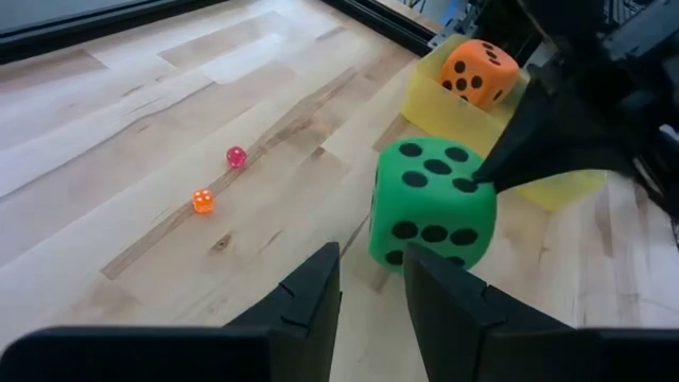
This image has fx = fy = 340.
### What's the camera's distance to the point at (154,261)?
approximately 249 mm

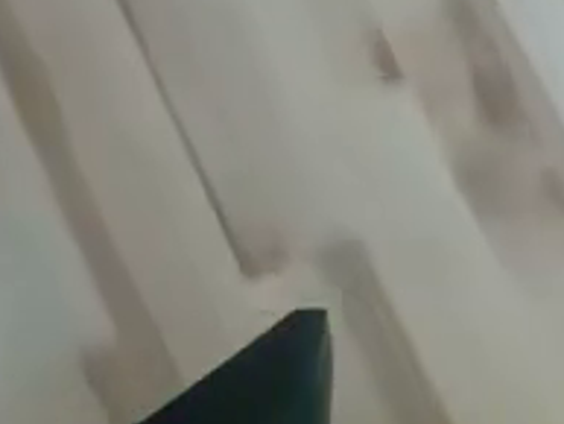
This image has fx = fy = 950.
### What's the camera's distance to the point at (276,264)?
approximately 322 mm

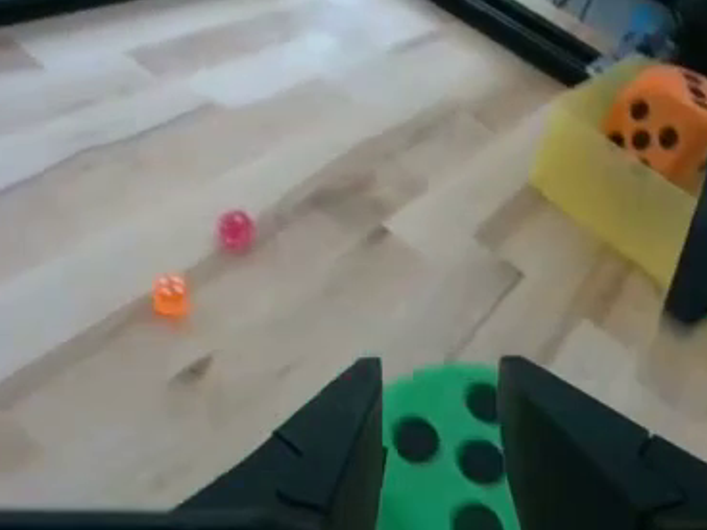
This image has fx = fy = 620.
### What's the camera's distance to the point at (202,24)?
approximately 493 mm

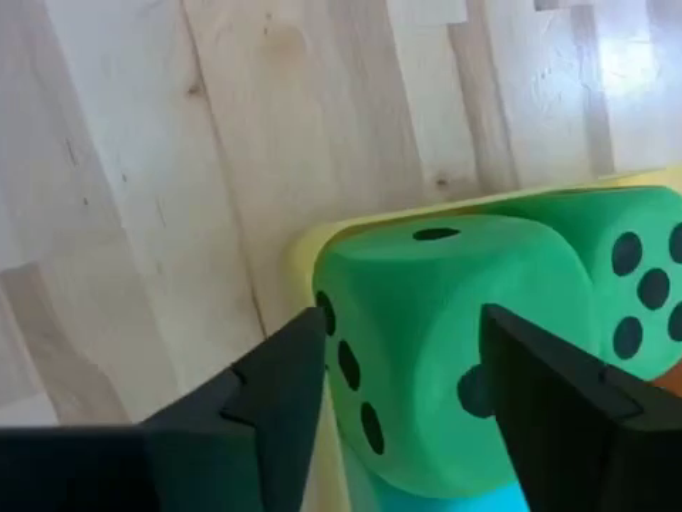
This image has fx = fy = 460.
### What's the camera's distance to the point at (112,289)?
approximately 186 mm

